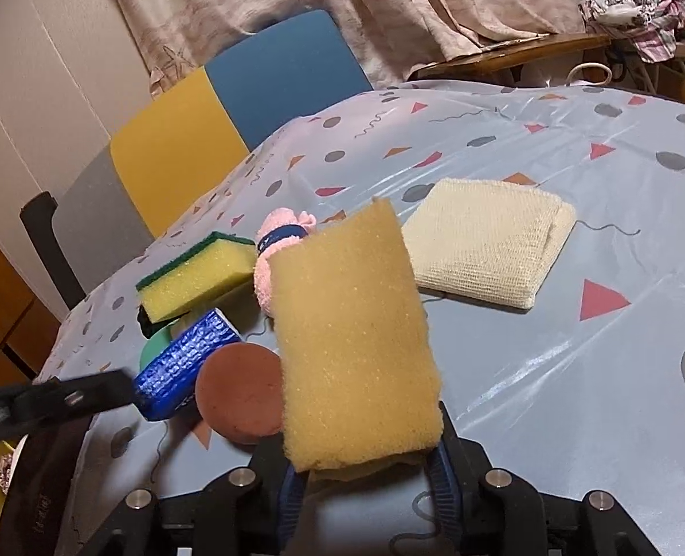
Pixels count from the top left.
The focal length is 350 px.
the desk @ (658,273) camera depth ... 4.5 in
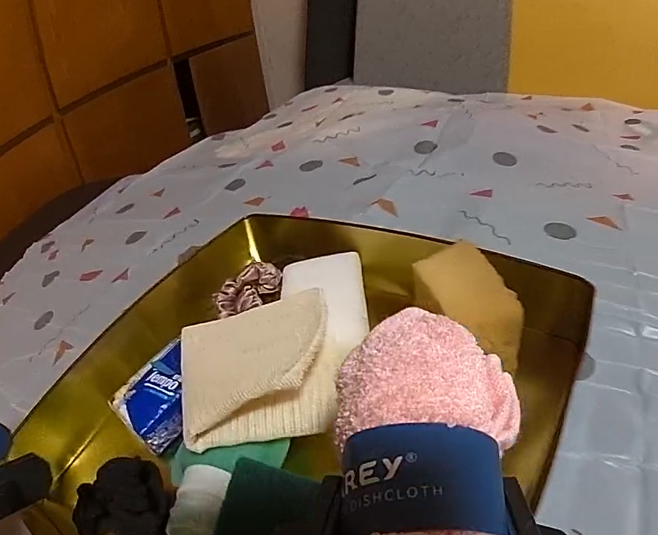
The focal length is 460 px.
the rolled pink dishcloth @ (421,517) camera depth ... 3.1 in
